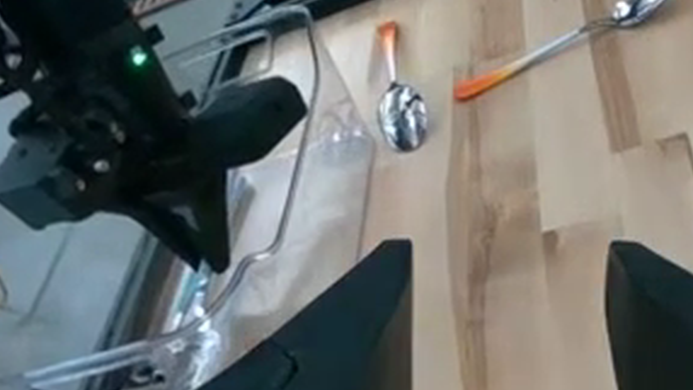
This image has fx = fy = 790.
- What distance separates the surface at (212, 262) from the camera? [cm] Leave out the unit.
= 48.2
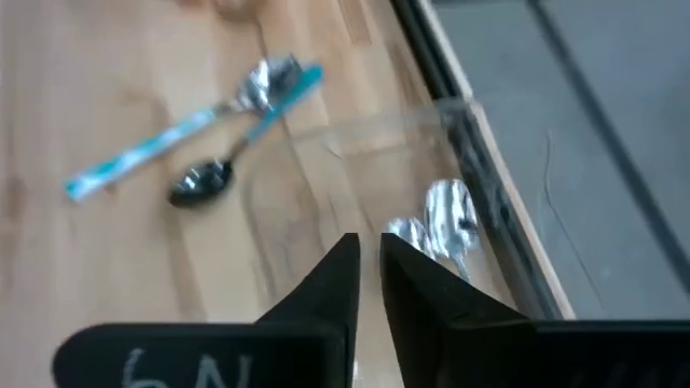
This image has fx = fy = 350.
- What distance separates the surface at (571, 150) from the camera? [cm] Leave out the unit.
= 123.5
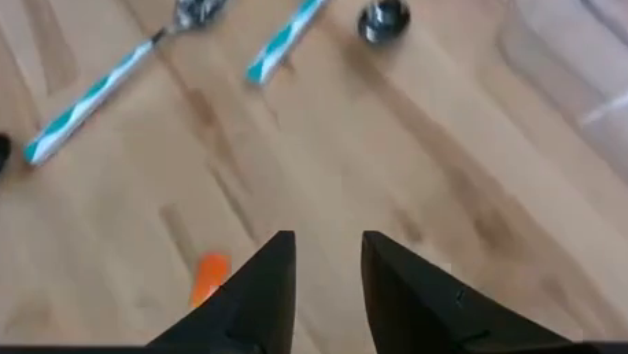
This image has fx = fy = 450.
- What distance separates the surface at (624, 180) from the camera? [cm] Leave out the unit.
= 26.5
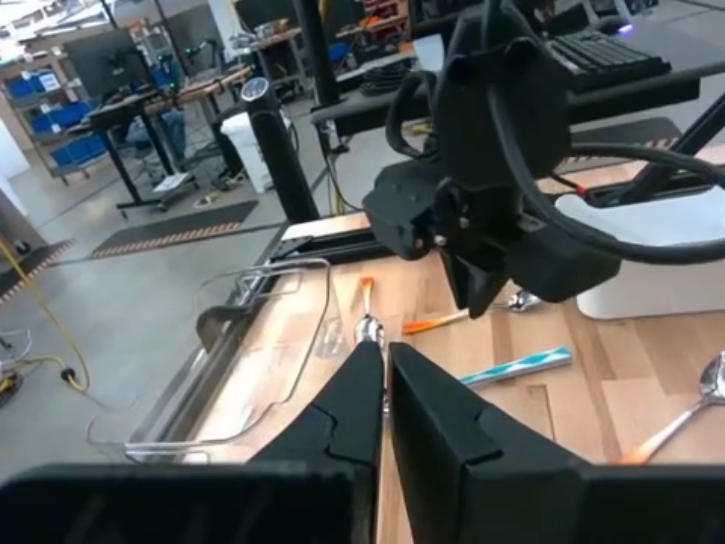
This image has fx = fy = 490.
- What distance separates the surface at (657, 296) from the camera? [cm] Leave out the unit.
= 46.0
